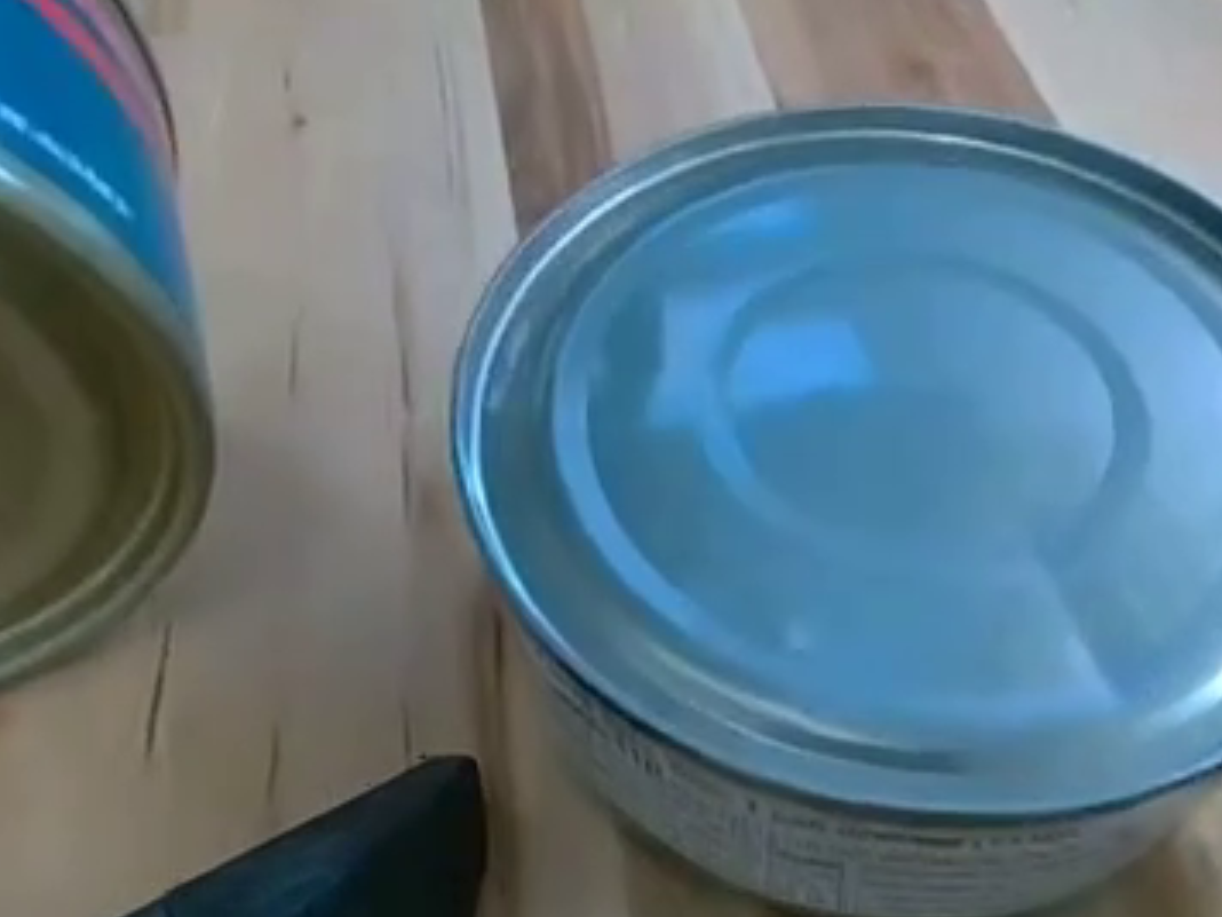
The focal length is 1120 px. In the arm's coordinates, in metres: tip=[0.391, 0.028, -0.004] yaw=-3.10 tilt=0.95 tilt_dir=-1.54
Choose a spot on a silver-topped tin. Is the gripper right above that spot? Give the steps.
Silver-topped tin: at (931, 506)
Spot straight below the gripper: (877, 796)
Gap right in the picture ≈ 0.003 m
Gap up in the picture ≈ 0.015 m
Picture right, in the arm's axes = (cos(yaw), sin(yaw)) = (cos(-3.10), sin(-3.10)) = (-0.999, -0.042)
Picture up, in the arm's axes = (-sin(yaw), cos(yaw)) = (0.042, -0.999)
Move = gap right × picture right + gap up × picture up = 0.003 × (-0.999, -0.042) + 0.015 × (0.042, -0.999) = (-0.002, -0.015) m
New position = tip + move = (0.391, 0.028) + (-0.002, -0.015) = (0.389, 0.013) m
Distance to move = √((-0.002)² + (-0.015)²) = 0.015 m
Lined up (within 0.02 m)? 0.015 < 0.02, so yes
